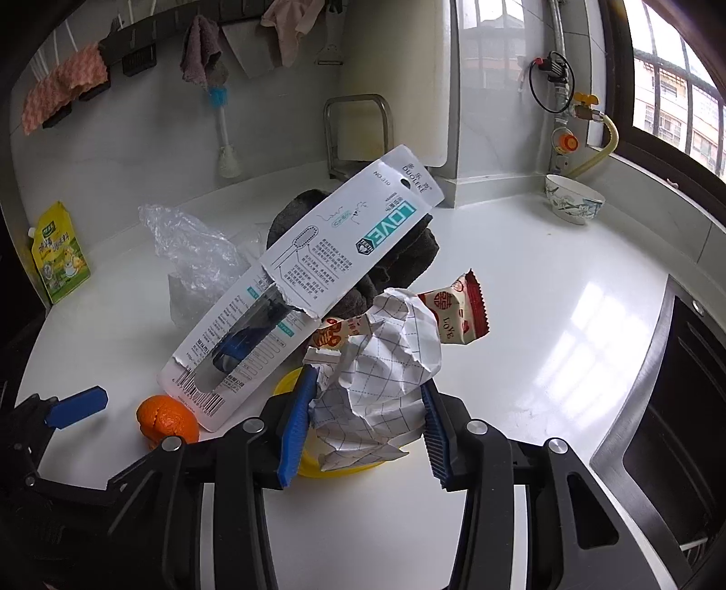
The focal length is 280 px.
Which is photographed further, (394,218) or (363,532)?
(394,218)

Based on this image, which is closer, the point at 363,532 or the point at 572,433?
the point at 363,532

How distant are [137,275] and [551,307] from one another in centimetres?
51.8

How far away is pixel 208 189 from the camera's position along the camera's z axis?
1.394 feet

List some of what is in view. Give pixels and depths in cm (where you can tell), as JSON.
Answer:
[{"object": "steel sink", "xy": [672, 408]}, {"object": "dark cloth", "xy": [399, 263], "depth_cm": 22.7}, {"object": "patterned bowl", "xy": [574, 204], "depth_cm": 32.5}, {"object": "torn white toothbrush card", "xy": [313, 272], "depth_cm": 15.7}]

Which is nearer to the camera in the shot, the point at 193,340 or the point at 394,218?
the point at 193,340

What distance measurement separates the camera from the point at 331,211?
0.165 meters

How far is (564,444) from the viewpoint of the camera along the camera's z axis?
6.1 centimetres

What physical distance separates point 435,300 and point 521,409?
0.095 metres

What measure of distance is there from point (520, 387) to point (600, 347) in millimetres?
104

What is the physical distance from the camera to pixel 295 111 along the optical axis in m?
0.412

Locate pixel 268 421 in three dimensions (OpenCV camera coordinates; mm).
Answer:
(-31, 36, 81)

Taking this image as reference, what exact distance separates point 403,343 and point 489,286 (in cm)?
17.9

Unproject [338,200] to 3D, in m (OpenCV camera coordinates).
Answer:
(-0.016, -0.069, 0.166)

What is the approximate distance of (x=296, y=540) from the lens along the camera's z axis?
4.08 inches

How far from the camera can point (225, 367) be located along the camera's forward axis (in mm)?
147

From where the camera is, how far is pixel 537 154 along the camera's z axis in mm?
423

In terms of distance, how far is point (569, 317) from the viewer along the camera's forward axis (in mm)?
208
